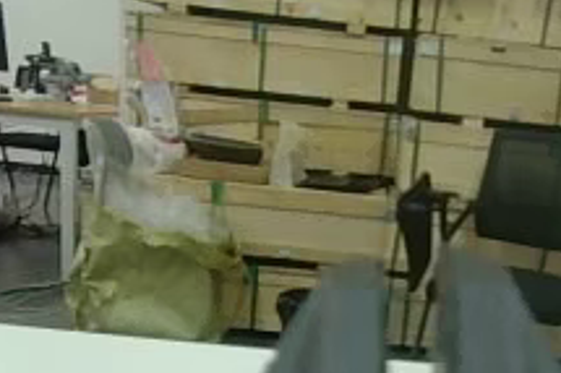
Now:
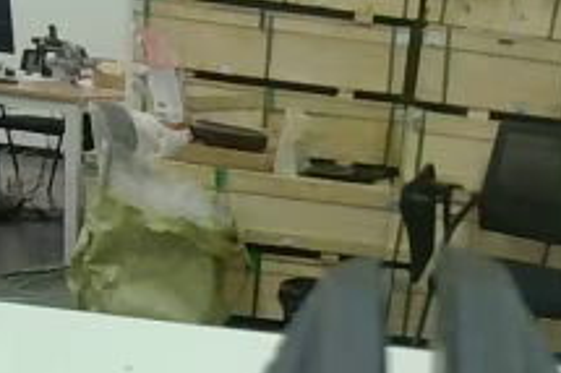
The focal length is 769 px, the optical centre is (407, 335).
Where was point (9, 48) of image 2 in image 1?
[3, 66]
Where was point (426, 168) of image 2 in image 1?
[422, 177]
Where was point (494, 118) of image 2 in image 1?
[488, 126]
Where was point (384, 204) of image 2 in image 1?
[381, 214]
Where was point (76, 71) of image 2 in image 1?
[71, 88]
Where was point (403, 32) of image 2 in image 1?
[395, 42]
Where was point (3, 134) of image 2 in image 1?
out of view
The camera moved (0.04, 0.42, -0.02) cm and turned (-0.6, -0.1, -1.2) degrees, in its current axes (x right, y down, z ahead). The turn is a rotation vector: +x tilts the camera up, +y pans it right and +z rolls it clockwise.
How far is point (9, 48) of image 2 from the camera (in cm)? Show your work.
In image 1: (3, 66)
Lens distortion: small
With the camera's turn undone = (3, 66) rotated by (0.6, 0.1, 1.2) degrees = (9, 49)
Shift in y = 49 - 48 = 1 px, too small to triangulate
Estimated depth ≈ 333.6 cm
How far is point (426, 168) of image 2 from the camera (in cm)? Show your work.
In image 1: (422, 177)
Lens distortion: small
With the camera's turn undone = (422, 177) rotated by (0.6, 0.1, 1.2) degrees = (427, 169)
Shift in x = 427 - 426 = 1 px, too small to triangulate
Estimated depth ≈ 269.0 cm
